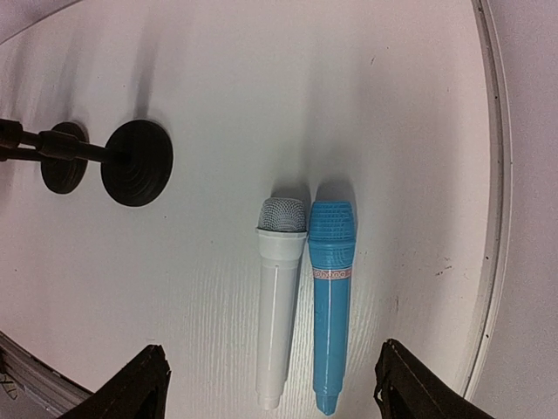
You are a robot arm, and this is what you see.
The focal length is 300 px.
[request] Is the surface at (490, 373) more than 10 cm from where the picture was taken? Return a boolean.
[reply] true
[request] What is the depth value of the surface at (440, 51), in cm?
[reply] approximately 27.5 cm
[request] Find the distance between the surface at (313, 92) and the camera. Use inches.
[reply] approximately 12.1 in
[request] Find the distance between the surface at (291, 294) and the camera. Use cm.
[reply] approximately 28.2 cm
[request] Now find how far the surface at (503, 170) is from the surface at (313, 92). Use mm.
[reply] approximately 234 mm
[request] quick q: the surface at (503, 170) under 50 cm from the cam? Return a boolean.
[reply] true
